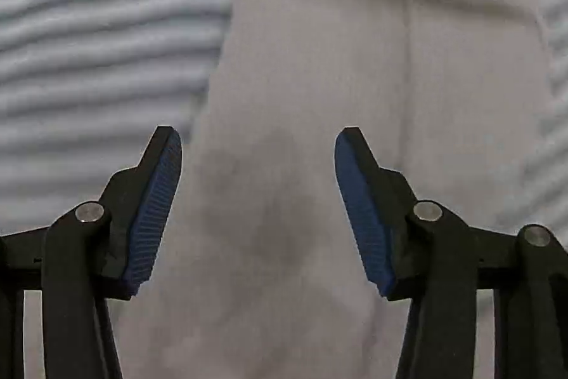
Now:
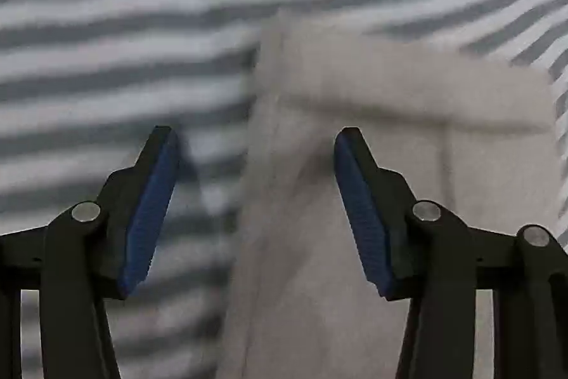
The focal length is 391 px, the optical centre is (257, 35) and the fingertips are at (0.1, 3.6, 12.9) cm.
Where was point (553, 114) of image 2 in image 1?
[544, 10]
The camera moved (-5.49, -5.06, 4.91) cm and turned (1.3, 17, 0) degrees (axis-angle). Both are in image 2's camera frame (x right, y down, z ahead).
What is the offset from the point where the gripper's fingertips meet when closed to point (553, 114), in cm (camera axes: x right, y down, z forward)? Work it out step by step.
In image 1: (544, 10)
Lens distortion: too large to triangulate
Depth ≈ 15.8 cm
Right of the camera ≈ 15.5 cm
Down from the camera ≈ 4.1 cm
Offset = (right, down, depth) − fingertips = (15.5, 4.1, 15.8) − (0.1, 3.6, 12.9) = (15.4, 0.5, 2.9) cm
Between the fingers? no
